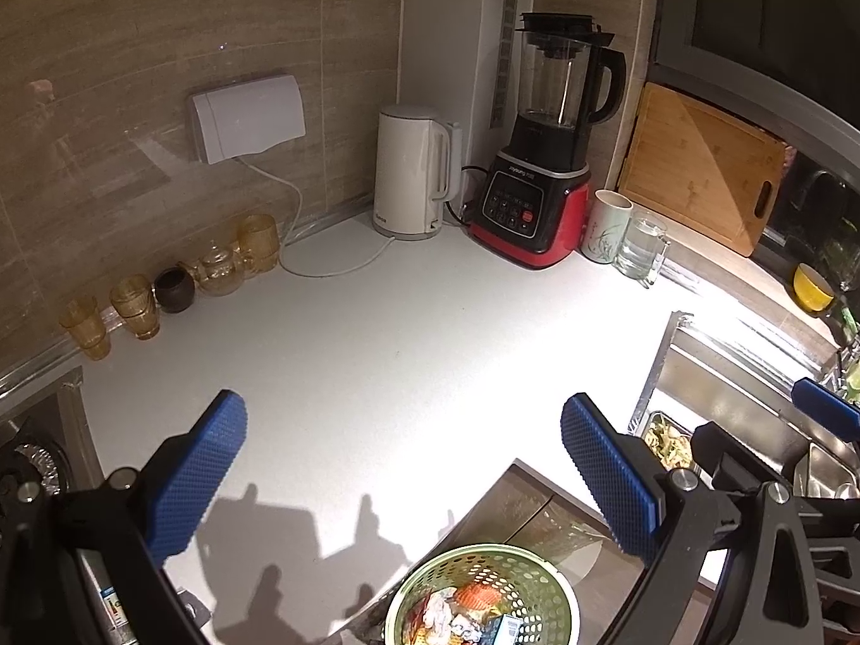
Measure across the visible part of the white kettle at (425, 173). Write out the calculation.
Physical span ≈ 17.3 cm
Endpoints: (375, 171), (462, 176)
Apparent span = √((462 - 375)² + (176 - 171)²) = 87 px
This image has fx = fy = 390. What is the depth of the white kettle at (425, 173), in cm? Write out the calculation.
Distance from the camera = focal length × physical span / apparent span = 390 × 17.3 / 87 = 77.6 cm
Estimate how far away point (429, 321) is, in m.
0.615
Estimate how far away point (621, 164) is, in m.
0.802
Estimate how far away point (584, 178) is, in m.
0.685
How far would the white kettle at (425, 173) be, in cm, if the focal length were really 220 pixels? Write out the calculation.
Distance from the camera = focal length × physical span / apparent span = 220 × 17.3 / 87 = 43.7 cm
